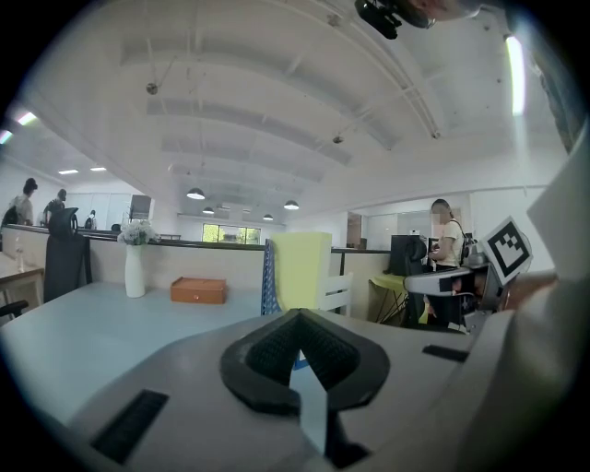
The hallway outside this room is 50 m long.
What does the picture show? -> A fisheye view past a black gripper shows a pale blue desk with a white vase of flowers, a brown box and a tall yellow object, with people in the bright room beyond.
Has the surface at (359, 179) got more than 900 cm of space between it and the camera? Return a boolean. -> False
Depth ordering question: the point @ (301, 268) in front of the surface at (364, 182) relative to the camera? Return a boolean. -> True
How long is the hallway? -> The hallway is 50 m long.
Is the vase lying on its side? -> No, the vase is standing upright.
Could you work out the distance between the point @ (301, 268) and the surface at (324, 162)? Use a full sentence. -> The point @ (301, 268) and the surface at (324, 162) sit about 441 cm from each other.
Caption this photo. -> Gripper over a desk in an open office
